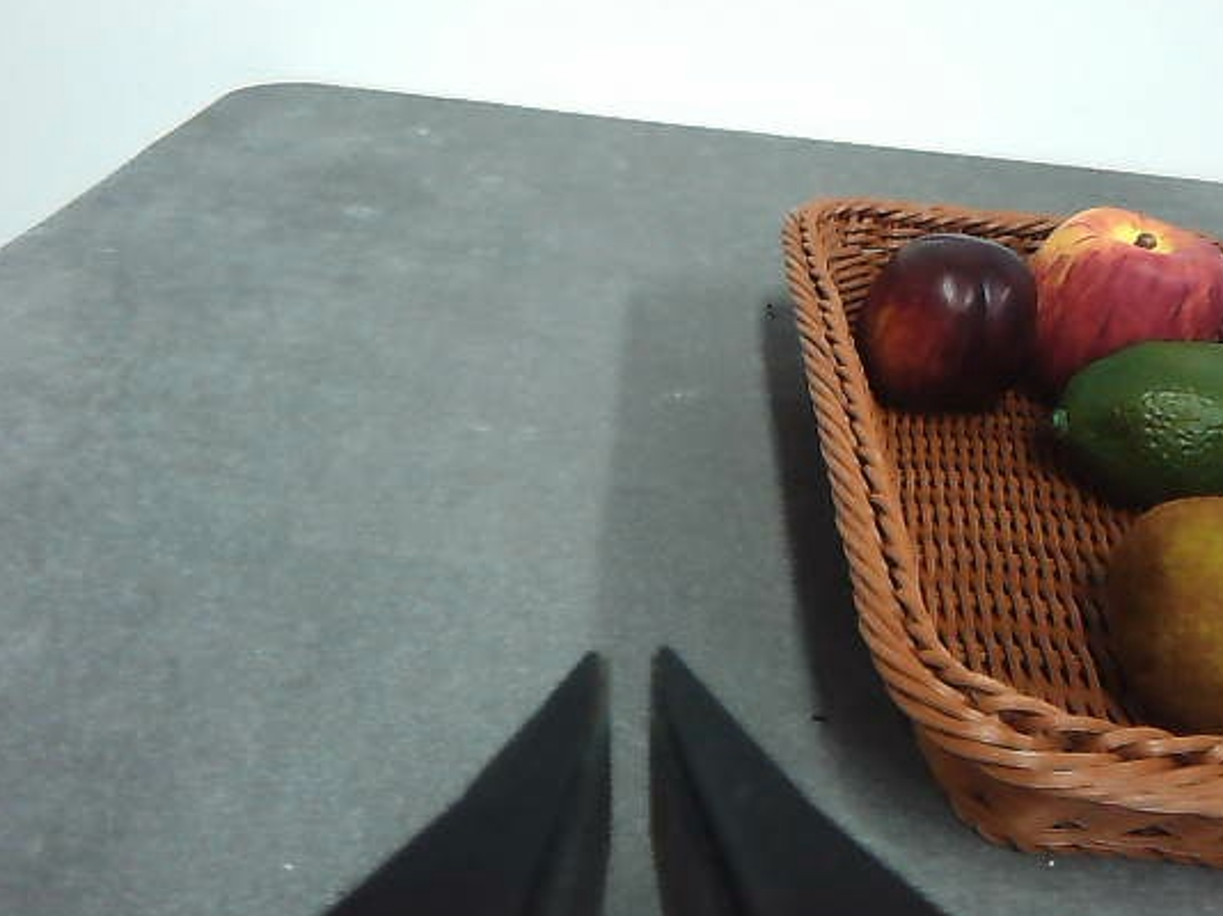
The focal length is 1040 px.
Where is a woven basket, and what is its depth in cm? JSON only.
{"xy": [889, 546], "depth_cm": 23.7}
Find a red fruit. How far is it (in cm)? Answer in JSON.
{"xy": [1123, 282], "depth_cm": 36.2}
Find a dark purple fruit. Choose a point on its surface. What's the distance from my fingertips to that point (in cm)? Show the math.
Where the fingertips would meet: pixel (639, 681), depth ≈ 12.3 cm
Dark purple fruit: pixel (949, 319), depth ≈ 36.1 cm
Ahead = object depth - fingertip depth = 36.1 - 12.3 = 23.8 cm
Right of the fingertips ≈ 10.9 cm
Down from the fingertips ≈ -6.9 cm
Total distance = √(ahead² + right² + down²) = √(23.8² + 10.9² + (-6.9)²) = 27.1 cm
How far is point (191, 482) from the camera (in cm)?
33.0
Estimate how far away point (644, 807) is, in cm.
24.3
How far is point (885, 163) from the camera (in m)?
0.682
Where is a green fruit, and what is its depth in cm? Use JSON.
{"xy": [1187, 415], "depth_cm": 32.4}
